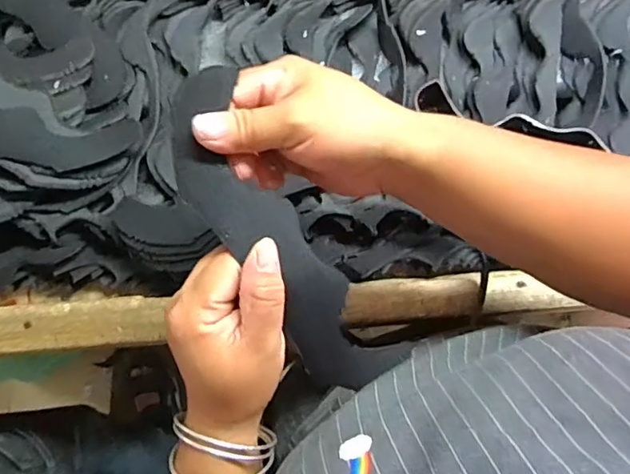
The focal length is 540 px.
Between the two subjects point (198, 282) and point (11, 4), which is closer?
point (198, 282)

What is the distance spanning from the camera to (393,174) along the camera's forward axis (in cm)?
31.6

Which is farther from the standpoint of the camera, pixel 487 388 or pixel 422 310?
pixel 422 310

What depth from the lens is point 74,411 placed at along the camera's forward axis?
71.5 cm

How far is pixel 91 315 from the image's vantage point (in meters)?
0.459

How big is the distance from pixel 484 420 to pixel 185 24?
447mm

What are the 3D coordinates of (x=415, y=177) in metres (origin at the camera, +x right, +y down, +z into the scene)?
(0.059, -0.035, 0.316)

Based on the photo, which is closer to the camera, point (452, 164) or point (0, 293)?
point (452, 164)

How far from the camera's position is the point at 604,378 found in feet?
0.798

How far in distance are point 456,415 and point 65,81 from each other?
43.3 centimetres

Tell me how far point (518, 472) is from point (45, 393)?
1.414 m

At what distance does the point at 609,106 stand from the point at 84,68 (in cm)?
48.6

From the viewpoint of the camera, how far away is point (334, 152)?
0.301m

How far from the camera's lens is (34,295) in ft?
1.642

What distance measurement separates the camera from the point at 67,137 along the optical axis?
457 mm

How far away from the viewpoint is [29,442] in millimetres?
541

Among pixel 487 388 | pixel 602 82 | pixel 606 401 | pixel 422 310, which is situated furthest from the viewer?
pixel 602 82

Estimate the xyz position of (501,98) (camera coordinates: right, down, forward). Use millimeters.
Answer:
(177, -131, 511)

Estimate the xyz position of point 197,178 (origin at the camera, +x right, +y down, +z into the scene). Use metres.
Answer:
(-0.065, -0.032, 0.298)

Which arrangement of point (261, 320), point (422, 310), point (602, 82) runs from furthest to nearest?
1. point (602, 82)
2. point (422, 310)
3. point (261, 320)

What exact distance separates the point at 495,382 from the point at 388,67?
352 mm

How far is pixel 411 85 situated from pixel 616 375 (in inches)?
13.17

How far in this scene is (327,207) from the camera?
1.521ft
